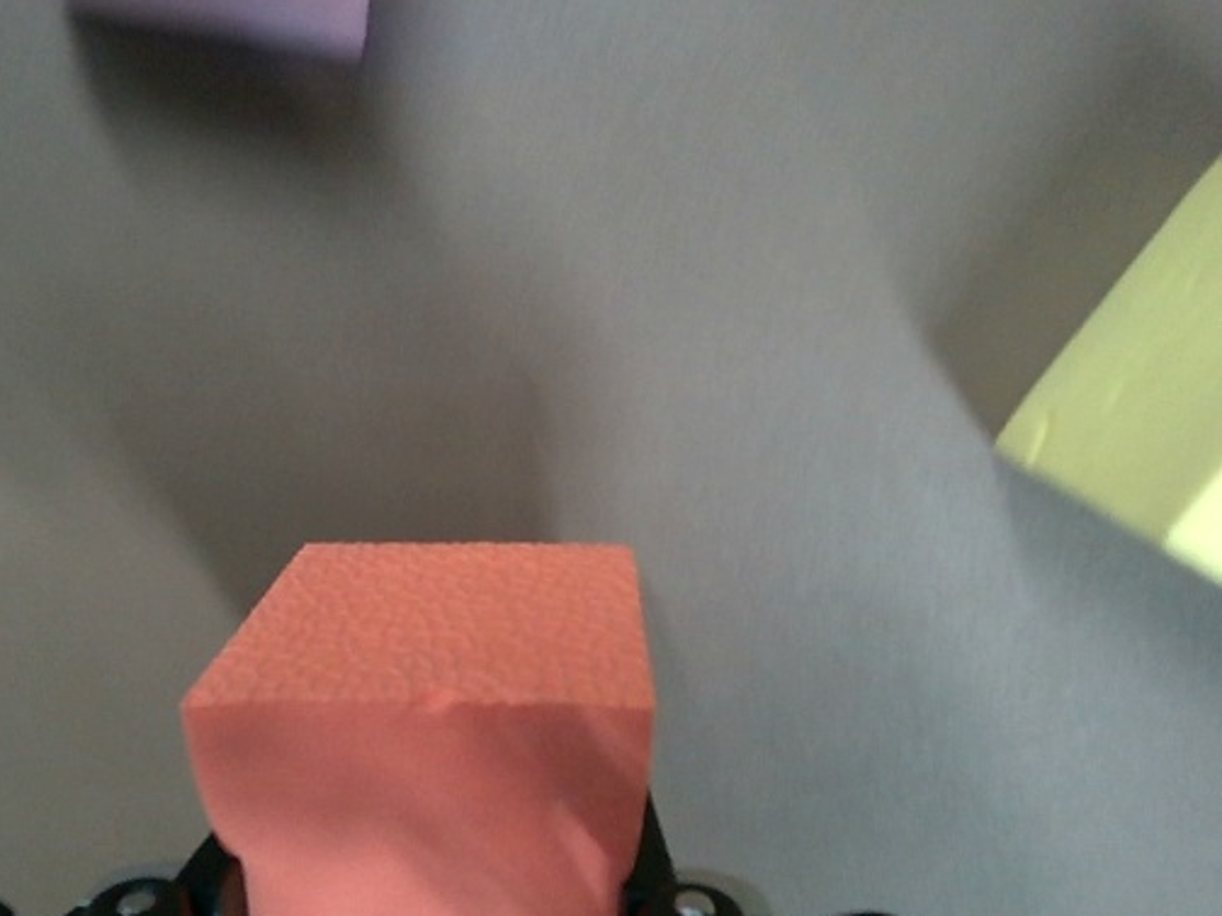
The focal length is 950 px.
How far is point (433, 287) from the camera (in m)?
0.190
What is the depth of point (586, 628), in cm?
13.4
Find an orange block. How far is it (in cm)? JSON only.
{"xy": [421, 725], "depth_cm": 11.5}
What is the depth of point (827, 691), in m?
0.209
